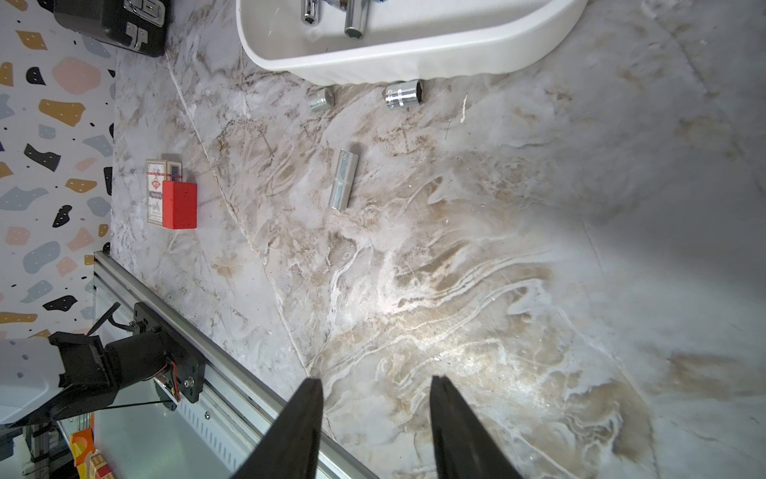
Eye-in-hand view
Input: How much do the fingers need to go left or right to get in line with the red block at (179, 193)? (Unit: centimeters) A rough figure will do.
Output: Left 26 centimeters.
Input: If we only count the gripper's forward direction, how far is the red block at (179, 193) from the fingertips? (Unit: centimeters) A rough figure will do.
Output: About 28 centimeters.
